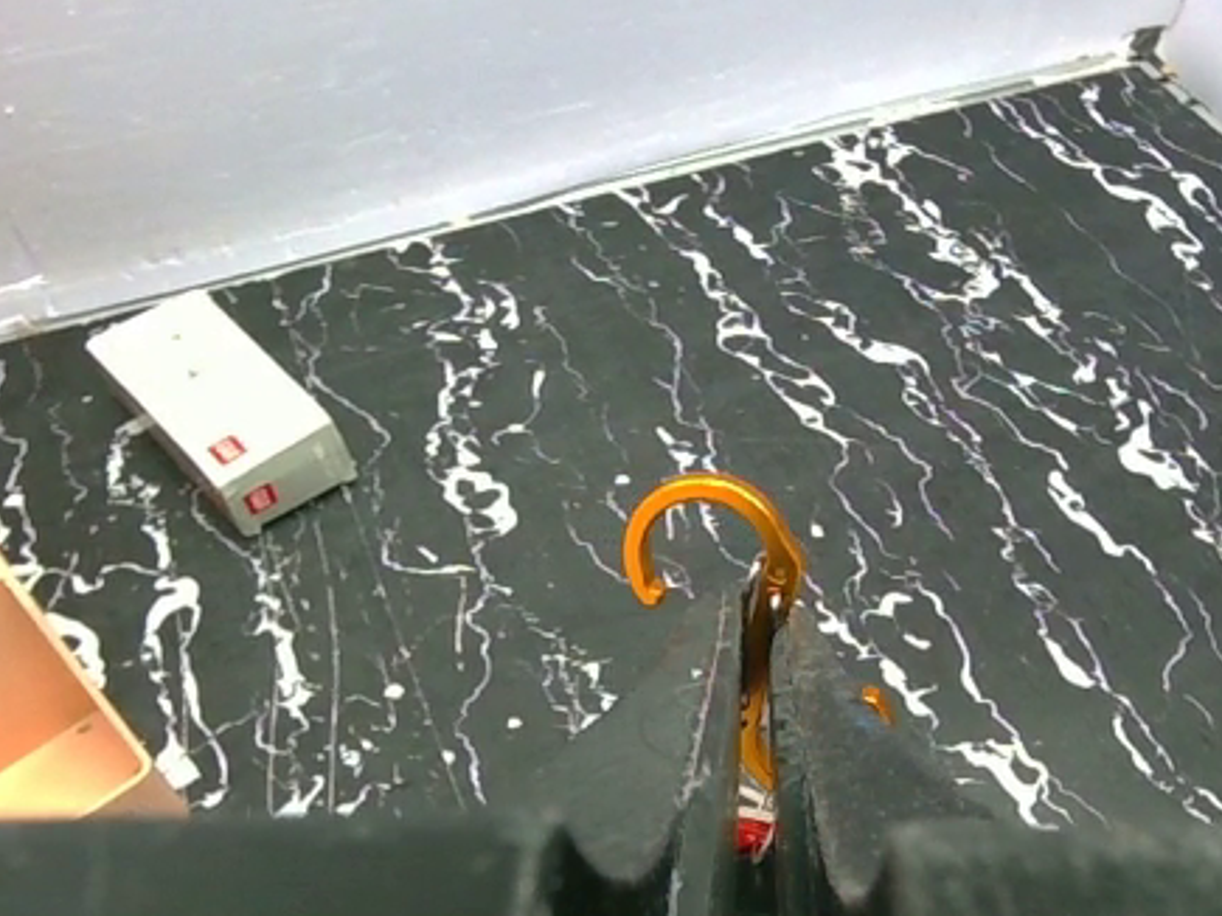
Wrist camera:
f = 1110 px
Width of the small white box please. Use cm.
5.6 centimeters
